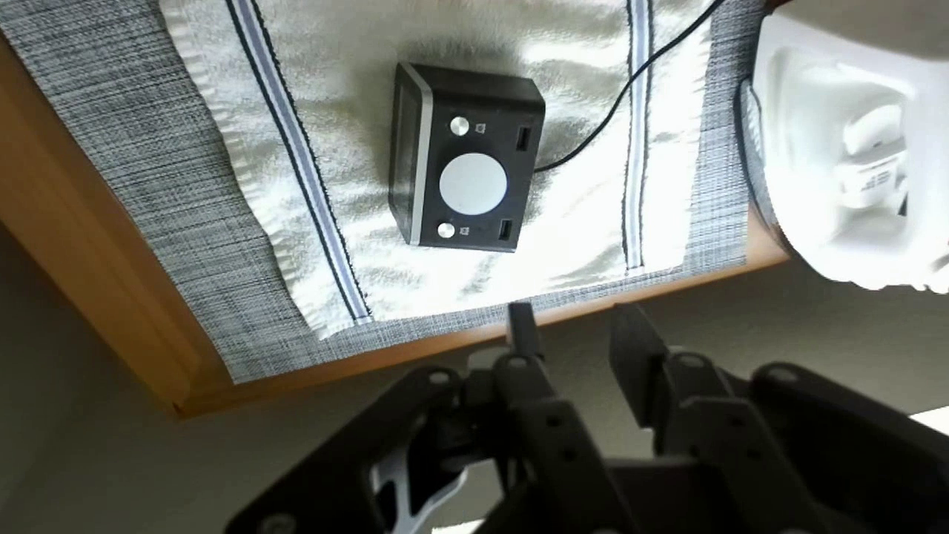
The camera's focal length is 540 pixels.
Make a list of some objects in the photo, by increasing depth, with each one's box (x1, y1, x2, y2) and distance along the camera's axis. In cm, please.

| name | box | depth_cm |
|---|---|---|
| black alarm clock | [388, 62, 545, 251] | 30.3 |
| white plastic container | [753, 0, 949, 293] | 31.6 |
| gray woven placemat | [0, 0, 761, 382] | 32.6 |
| white striped towel | [161, 0, 708, 337] | 34.1 |

